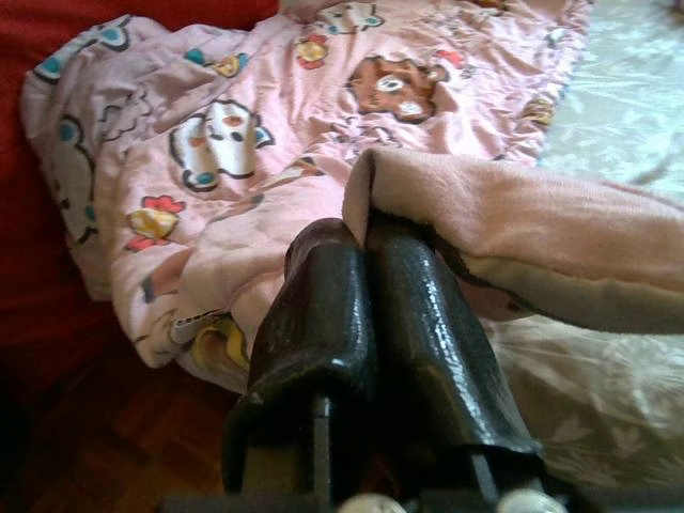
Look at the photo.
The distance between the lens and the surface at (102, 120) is 67.9 centimetres.
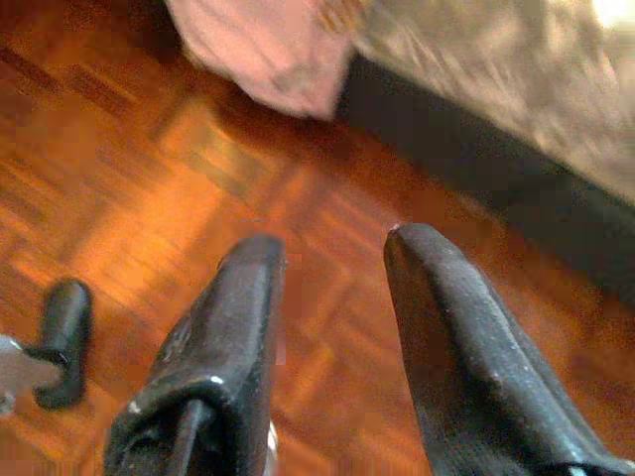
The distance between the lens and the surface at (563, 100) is 44.8 centimetres.
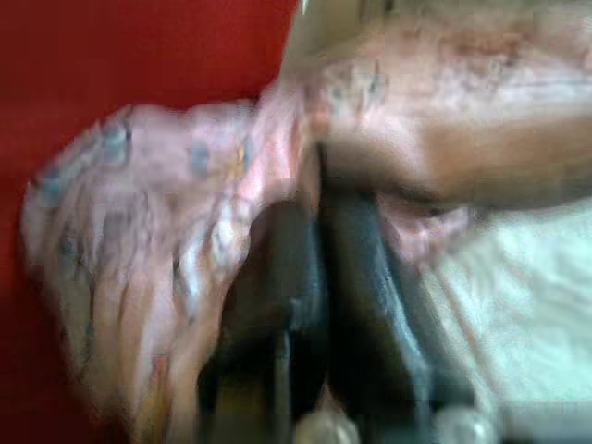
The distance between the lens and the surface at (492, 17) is 88.2 centimetres.
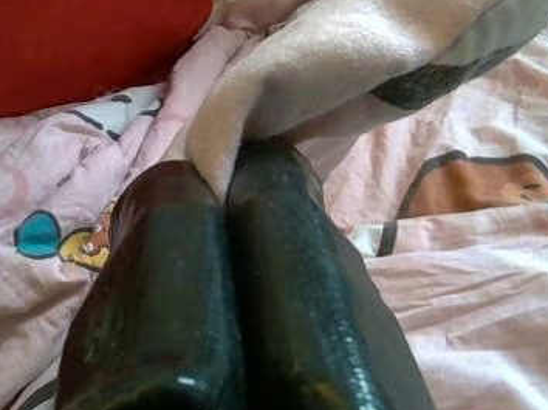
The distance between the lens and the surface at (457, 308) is 43.6 centimetres.
